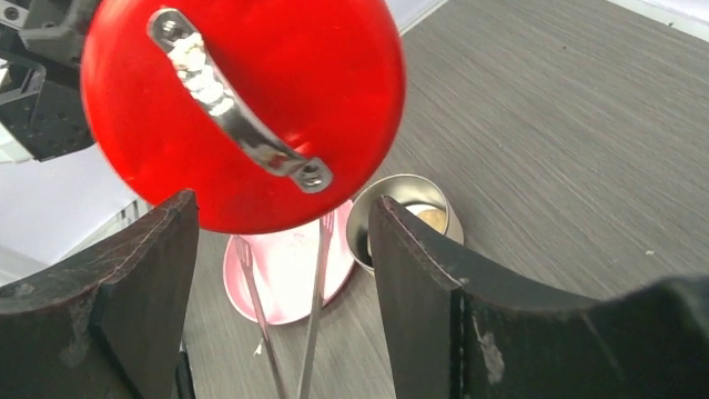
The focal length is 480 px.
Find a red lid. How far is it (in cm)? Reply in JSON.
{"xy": [282, 2], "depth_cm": 13.6}
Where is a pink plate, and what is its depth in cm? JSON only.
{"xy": [282, 249], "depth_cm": 64.0}
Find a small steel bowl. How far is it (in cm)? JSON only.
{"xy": [413, 190], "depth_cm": 55.0}
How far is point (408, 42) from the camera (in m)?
0.753
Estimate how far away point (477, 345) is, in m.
0.063
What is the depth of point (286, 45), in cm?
14.1
